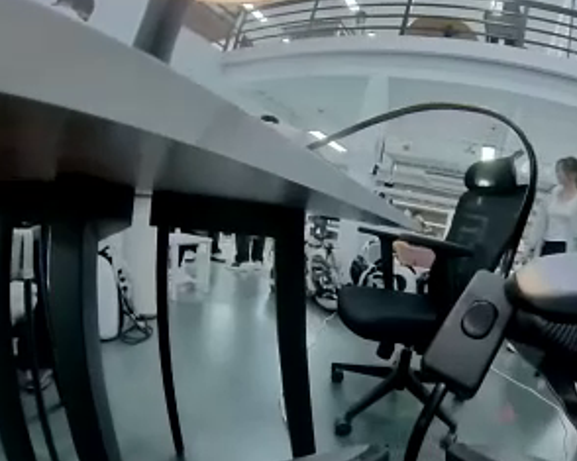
Prompt: From the viewpoint of this shot, is pixel x=546, y=63 under 2.9 ft away?
Response: No.

Prompt: I'd like to know the distance between pixel x=330, y=395 and the inline switch near x=477, y=320.
Response: 4.0 ft.

Prompt: what is distance of the inline switch near x=477, y=320 to the camera
Response: 0.3 ft.

Prompt: What's the camera's distance to pixel x=375, y=157?
Response: 10.0 ft.

Prompt: If you measured from the camera, how much farther would pixel x=197, y=308 be than pixel x=330, y=395?
Response: 3.4 ft.

Prompt: Please tell me the depth of pixel x=558, y=263 as seen from the camera.
Response: 0.3 ft.

Prompt: Pixel x=332, y=303 closer than 6 ft to the lens?
Response: No.

Prompt: Pixel x=546, y=63 to pixel x=197, y=308, how far?
Response: 12.0 ft.

